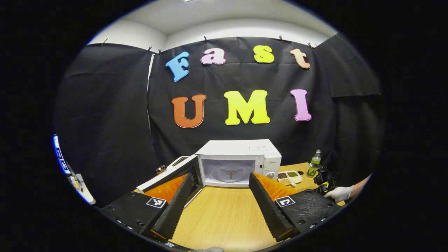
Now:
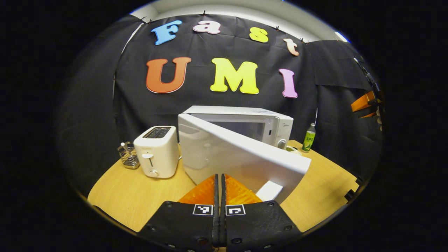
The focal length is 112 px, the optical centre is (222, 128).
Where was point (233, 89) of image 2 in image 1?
[246, 121]
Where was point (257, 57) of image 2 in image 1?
[266, 81]
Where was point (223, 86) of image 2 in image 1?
[236, 119]
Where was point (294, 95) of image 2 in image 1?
[308, 117]
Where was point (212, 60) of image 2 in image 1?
[224, 94]
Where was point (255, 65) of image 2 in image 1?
[265, 93]
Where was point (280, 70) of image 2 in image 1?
[291, 91]
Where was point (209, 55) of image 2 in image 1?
[221, 90]
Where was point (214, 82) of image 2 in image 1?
[228, 116]
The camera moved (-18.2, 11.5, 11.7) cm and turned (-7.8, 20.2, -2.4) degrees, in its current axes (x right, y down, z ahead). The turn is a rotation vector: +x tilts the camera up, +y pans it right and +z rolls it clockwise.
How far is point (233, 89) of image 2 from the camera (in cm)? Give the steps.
Match in image 1: (246, 121)
Lens distortion: too large to triangulate
Depth ≈ 70.7 cm
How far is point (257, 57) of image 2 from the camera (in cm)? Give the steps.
Match in image 1: (266, 81)
Lens distortion: too large to triangulate
Depth ≈ 67.0 cm
